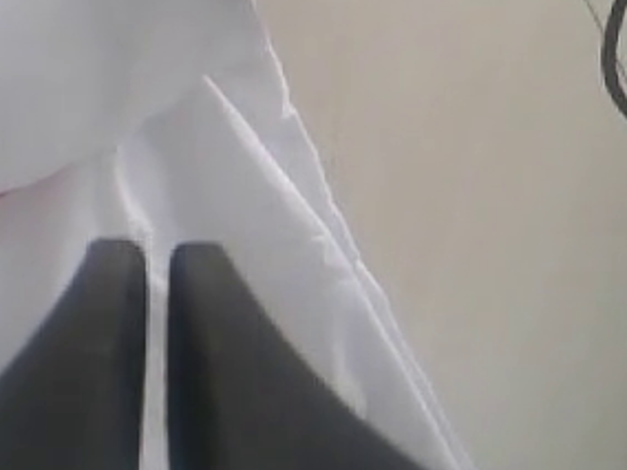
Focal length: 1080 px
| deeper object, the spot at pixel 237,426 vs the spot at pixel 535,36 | The spot at pixel 535,36 |
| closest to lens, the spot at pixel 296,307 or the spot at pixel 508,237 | The spot at pixel 296,307 |
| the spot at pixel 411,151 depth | 445 mm |
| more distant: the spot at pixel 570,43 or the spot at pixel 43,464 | The spot at pixel 570,43 |
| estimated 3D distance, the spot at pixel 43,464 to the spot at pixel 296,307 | 261 mm |
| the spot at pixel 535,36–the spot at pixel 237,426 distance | 526 mm |
